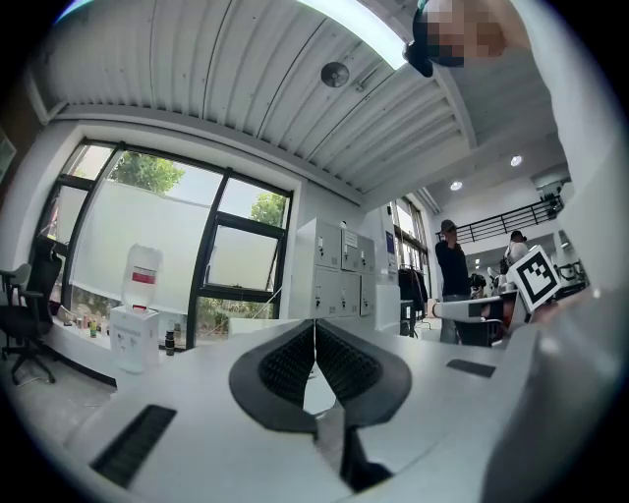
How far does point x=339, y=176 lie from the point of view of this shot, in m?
2.248
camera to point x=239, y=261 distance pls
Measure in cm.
174.1
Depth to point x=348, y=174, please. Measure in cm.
219.5
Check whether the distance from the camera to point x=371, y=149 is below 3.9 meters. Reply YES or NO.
YES
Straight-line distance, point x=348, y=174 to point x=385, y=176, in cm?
62.0
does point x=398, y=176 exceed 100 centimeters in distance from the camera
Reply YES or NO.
YES
